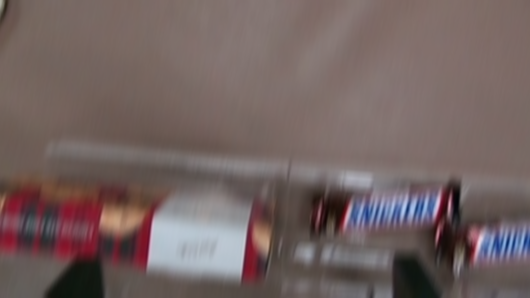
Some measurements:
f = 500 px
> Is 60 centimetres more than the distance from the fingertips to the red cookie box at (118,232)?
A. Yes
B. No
A.
